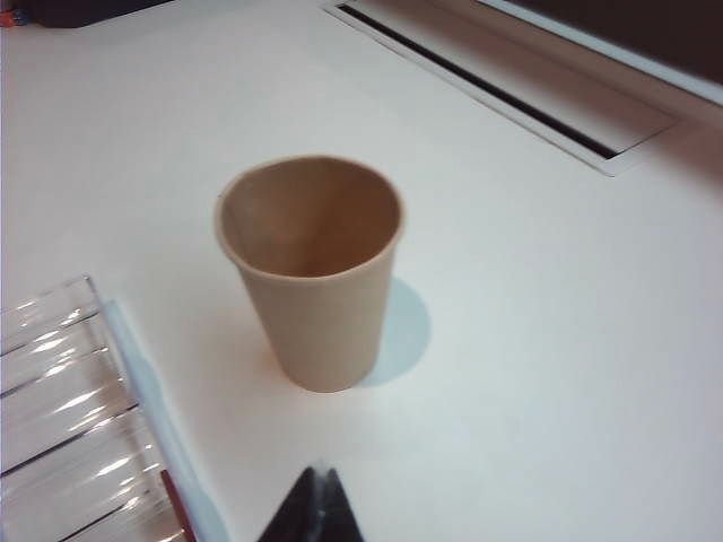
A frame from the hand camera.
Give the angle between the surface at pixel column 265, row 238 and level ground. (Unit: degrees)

85 deg

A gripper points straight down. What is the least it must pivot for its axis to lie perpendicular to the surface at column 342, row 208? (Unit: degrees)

82 deg

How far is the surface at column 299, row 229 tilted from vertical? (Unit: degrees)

5 deg

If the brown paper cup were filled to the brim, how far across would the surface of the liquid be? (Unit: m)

0.068 metres

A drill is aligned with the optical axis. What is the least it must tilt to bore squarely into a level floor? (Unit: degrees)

43 deg

